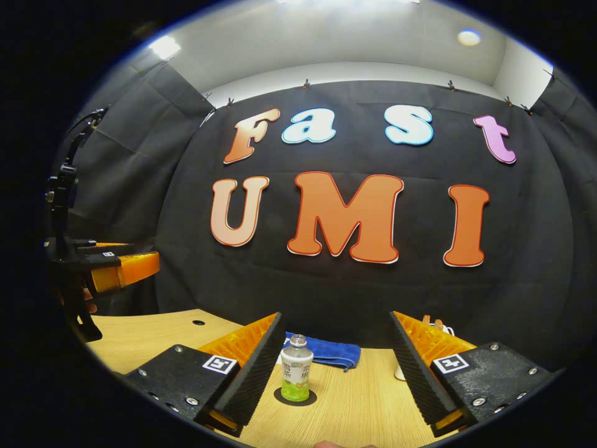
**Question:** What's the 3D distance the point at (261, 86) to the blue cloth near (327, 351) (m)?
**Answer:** 1.679 m.

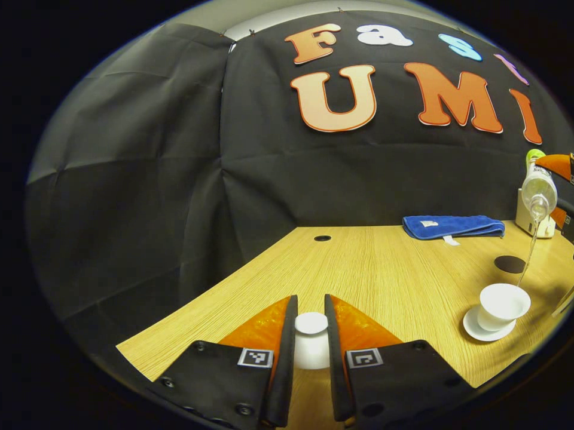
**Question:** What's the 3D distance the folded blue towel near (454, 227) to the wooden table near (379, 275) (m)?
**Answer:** 0.375 m.

